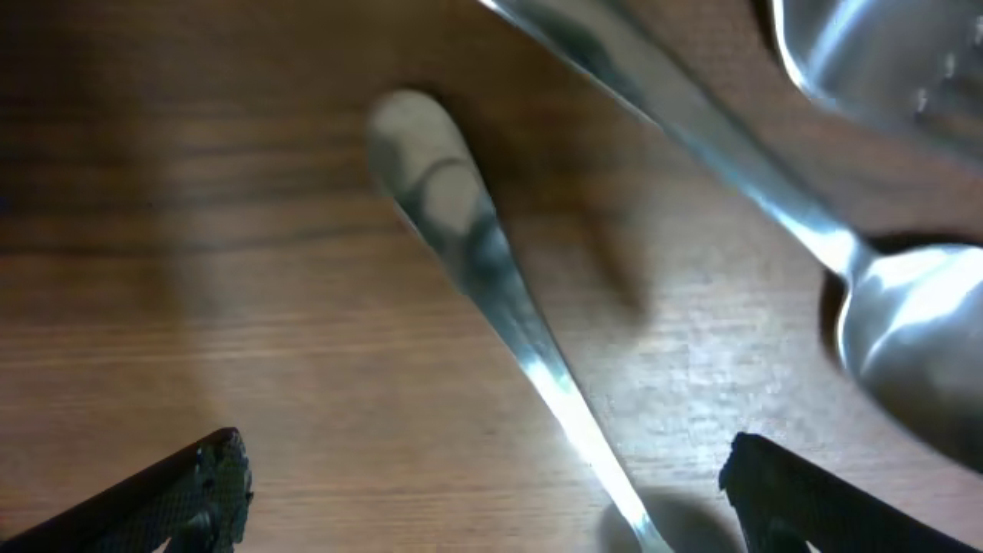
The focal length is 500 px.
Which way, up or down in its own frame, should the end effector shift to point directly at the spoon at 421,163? Up
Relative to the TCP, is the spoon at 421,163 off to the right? No
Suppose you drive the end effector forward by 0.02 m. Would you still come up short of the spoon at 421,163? Yes
